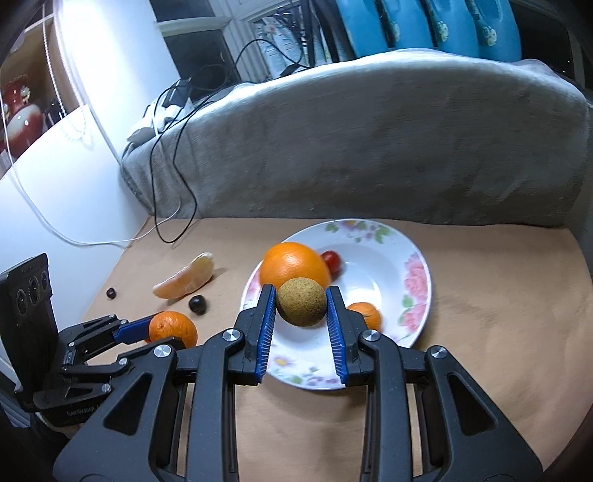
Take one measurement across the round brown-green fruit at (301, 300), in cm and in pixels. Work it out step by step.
True size ≈ 2.5 cm
Endpoints: (301, 277), (301, 326)
Size in pixels = 326 - 277 = 49 px
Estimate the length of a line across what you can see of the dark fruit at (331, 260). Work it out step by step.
True size ≈ 2.5 cm
Endpoints: (327, 251), (338, 272)
Size in pixels = sqrt((338 - 327)^2 + (272 - 251)^2) = 24 px
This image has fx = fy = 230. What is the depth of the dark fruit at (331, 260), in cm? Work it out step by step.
Distance = focal length * true size / size in pixels = 230 * 2.5 / 24 = 24.0 cm
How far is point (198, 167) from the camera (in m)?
0.327
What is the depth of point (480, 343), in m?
0.130
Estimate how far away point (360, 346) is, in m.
0.074
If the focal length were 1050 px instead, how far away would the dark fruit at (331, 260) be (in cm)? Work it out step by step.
Distance = focal length * true size / size in pixels = 1050 * 2.5 / 24 = 109.4 cm
